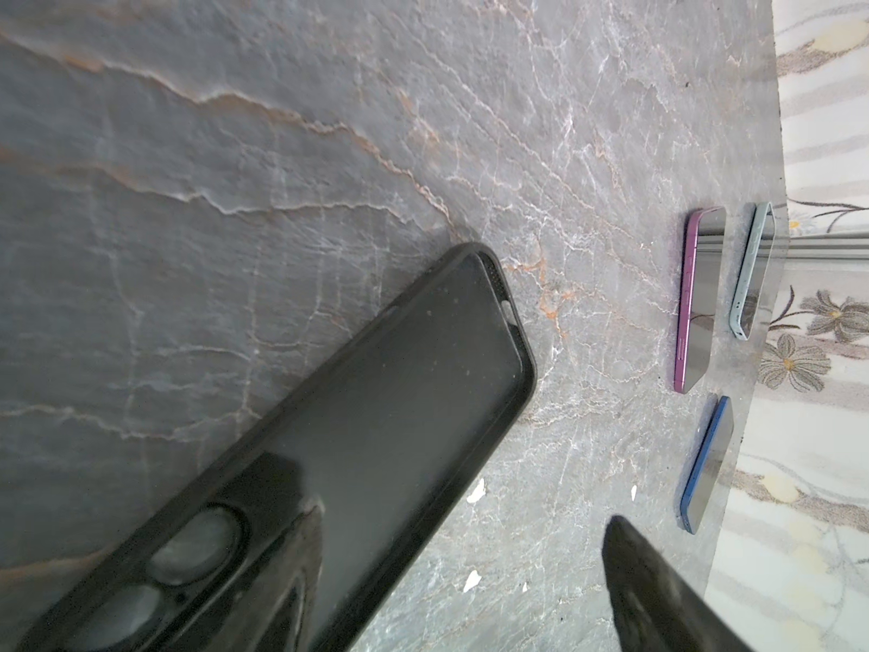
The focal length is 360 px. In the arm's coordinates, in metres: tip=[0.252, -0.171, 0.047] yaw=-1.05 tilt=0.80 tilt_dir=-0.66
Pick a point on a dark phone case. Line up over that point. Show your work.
Dark phone case: at (120, 569)
Going straight down, the gripper lands at: (381, 468)
Gap right in the picture ≈ -0.063 m
Gap up in the picture ≈ 0.005 m (measured in the arm's xy plane; from this camera angle, the point appears below the landing spot)
Picture right, in the arm's axes = (cos(yaw), sin(yaw)) = (cos(-1.05), sin(-1.05)) = (0.498, -0.867)
Picture up, in the arm's axes = (-sin(yaw), cos(yaw)) = (0.867, 0.498)
Move = gap right × picture right + gap up × picture up = -0.063 × (0.498, -0.867) + 0.005 × (0.867, 0.498) = (-0.027, 0.057) m
New position = tip + move = (0.252, -0.171) + (-0.027, 0.057) = (0.225, -0.114) m
Distance to move = √((-0.027)² + 0.057²) = 0.063 m
Lined up already (within 0.02 m)? 0.063 ≥ 0.02, so no
